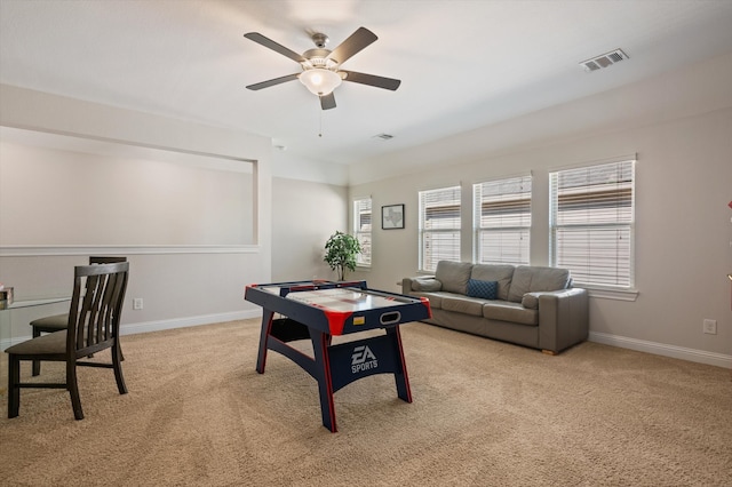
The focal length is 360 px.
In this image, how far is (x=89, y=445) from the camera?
202 centimetres

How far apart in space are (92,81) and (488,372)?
4718mm

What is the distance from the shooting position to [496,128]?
4938 mm

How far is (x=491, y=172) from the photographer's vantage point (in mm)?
5043

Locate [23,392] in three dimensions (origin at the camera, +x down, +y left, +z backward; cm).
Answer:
(110, 252, -268)

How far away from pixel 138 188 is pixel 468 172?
5.06 m

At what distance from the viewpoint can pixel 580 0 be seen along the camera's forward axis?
97.0 inches

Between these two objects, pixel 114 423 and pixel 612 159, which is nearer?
pixel 114 423

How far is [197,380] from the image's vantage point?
296 centimetres

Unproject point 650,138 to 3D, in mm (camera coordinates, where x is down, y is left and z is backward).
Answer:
(-1059, -2877, -3691)

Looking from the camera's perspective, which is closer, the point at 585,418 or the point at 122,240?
the point at 585,418

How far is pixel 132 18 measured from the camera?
264cm

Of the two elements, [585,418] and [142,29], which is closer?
[585,418]

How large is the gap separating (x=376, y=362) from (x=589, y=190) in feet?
10.8

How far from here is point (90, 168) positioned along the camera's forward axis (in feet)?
17.5

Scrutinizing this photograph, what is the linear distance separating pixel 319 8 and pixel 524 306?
130 inches

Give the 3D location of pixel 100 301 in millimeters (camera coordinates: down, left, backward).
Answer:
(396, 1823, -2500)

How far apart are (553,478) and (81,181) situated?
21.1 feet

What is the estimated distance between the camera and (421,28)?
9.10 ft

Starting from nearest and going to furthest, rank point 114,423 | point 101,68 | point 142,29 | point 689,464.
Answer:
point 689,464 → point 114,423 → point 142,29 → point 101,68

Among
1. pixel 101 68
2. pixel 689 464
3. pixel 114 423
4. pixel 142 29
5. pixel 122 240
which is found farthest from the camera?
pixel 122 240

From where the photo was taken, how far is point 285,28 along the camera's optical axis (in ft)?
9.13

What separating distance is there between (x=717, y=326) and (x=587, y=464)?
2.56 metres
